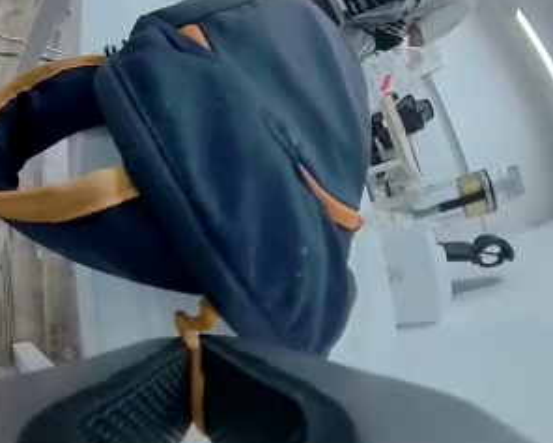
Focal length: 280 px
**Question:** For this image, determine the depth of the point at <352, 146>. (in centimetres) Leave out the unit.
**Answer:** 22.2

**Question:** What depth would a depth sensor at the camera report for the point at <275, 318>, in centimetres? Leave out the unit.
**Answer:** 14.5

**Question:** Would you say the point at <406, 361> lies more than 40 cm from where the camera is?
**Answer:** Yes.

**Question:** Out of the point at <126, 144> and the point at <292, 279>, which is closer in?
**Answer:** point at <126, 144>

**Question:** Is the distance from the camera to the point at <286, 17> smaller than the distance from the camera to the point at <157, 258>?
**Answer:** No.

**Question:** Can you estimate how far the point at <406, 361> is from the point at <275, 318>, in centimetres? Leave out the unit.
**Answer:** 62.1

